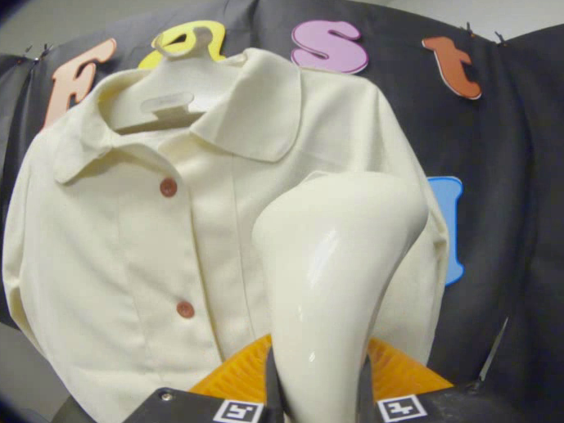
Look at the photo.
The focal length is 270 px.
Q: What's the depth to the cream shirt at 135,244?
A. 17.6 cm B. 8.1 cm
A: A
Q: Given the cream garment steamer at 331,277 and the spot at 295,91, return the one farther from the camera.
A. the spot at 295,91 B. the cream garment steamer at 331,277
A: A
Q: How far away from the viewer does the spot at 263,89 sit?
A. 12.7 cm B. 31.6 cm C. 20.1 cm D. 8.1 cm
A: C
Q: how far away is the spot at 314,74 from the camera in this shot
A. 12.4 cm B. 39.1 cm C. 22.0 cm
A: C
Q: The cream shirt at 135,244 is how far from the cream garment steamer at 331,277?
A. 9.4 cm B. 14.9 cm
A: B
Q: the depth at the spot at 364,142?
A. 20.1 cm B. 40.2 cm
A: A
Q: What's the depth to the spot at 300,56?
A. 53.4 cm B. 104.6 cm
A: A
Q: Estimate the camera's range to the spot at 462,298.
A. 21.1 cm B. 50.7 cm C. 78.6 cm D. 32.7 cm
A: B
